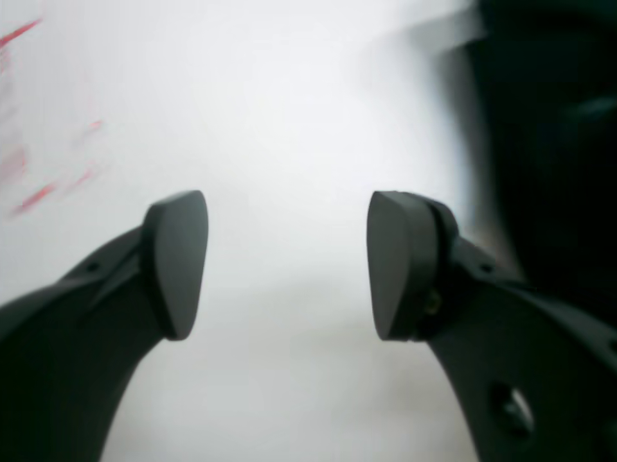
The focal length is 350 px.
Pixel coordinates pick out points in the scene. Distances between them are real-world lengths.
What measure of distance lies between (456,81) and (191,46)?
195 millimetres

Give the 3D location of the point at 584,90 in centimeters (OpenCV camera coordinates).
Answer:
(15.8, -8.1, 20.5)

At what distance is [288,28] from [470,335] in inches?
9.94

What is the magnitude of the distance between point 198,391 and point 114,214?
0.146 metres

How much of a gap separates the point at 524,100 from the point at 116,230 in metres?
0.292

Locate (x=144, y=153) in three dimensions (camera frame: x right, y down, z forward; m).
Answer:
(-0.127, -0.060, 0.265)

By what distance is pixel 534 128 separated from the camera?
21.2 cm

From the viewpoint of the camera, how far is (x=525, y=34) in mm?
217

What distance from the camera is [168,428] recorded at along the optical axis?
23.8 centimetres

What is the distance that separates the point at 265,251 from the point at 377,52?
0.517 ft

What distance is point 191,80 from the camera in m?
0.265

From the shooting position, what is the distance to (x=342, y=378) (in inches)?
8.98

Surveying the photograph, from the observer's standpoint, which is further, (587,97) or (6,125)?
(6,125)

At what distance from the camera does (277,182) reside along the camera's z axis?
0.248 m

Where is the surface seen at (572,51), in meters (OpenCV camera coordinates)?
(0.154, -0.105, 0.208)

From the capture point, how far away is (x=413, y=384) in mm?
222

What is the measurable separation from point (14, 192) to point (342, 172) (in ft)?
0.887

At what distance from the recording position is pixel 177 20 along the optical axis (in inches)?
10.71

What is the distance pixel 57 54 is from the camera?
0.939 ft
